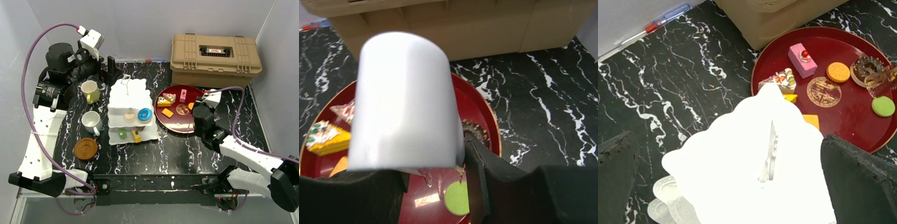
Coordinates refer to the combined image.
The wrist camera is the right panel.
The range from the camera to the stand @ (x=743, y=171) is 303 millimetres.
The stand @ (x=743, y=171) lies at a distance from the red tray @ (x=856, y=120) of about 380 millimetres.
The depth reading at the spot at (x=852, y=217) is 113 millimetres.
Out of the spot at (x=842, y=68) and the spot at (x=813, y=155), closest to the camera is the spot at (x=813, y=155).
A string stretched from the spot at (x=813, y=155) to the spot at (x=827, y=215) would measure 57 millimetres.
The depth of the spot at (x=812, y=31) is 679 millimetres.
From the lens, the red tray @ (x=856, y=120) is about 611 millimetres away.
